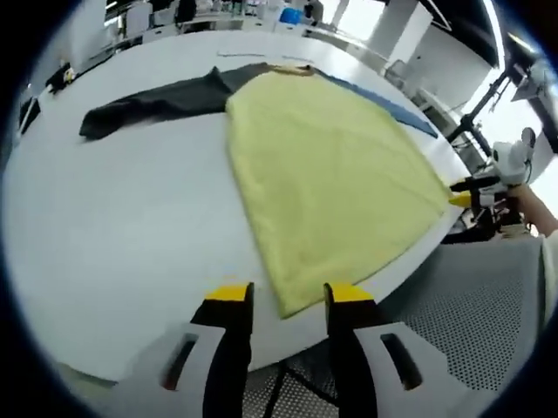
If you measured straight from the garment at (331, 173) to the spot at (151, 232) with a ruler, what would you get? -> 19.4 centimetres
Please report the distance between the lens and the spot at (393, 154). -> 26.5 centimetres
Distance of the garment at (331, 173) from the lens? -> 20.3 centimetres
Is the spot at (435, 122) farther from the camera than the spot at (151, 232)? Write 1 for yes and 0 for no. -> 1
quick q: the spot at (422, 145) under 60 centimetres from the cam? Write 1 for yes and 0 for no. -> 1
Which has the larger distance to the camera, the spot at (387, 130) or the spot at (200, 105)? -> The spot at (387, 130)
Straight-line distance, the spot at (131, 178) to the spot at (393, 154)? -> 37.3 centimetres
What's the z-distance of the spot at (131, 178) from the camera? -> 14.7 centimetres
